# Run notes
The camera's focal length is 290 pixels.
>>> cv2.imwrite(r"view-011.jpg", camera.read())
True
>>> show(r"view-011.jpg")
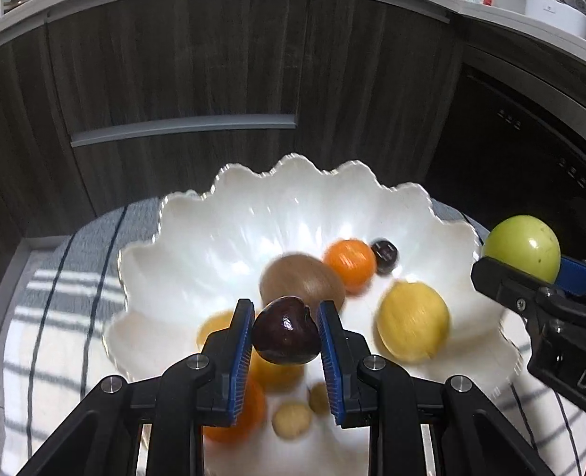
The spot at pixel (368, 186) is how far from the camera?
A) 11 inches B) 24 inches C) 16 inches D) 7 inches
A) 11 inches
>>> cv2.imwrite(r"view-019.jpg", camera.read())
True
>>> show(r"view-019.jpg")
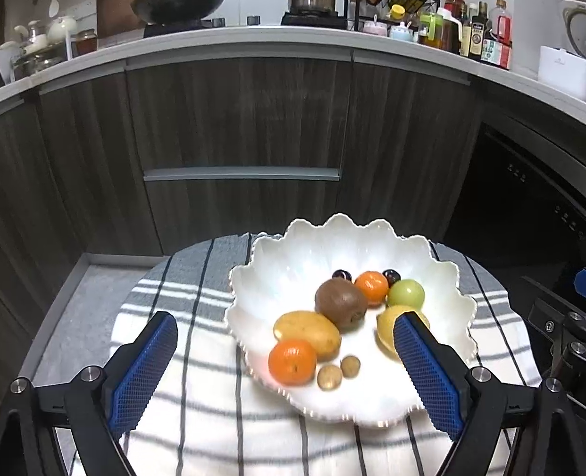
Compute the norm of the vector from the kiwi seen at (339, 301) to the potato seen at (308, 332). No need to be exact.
2 inches
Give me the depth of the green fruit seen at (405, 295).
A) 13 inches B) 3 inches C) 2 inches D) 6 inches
A) 13 inches
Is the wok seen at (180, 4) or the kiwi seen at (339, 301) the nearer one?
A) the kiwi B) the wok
A) the kiwi
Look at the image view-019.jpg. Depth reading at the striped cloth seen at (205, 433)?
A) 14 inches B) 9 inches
B) 9 inches
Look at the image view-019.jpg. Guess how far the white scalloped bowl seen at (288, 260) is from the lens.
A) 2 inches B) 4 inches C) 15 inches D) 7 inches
C) 15 inches
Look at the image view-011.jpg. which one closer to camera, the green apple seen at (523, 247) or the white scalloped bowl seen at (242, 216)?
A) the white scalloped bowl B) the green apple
B) the green apple
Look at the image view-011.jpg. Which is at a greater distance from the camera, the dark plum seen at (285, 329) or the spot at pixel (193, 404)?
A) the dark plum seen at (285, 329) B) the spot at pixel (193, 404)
A) the dark plum seen at (285, 329)
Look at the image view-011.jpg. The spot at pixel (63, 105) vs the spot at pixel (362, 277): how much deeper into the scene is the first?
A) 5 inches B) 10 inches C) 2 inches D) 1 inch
B) 10 inches
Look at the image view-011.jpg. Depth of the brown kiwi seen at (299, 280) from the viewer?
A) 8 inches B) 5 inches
A) 8 inches
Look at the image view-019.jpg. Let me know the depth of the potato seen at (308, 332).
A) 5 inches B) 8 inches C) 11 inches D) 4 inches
C) 11 inches
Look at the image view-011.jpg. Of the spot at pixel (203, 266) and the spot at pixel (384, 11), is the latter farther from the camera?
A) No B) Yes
B) Yes
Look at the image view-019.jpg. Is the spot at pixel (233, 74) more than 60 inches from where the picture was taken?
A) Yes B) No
B) No
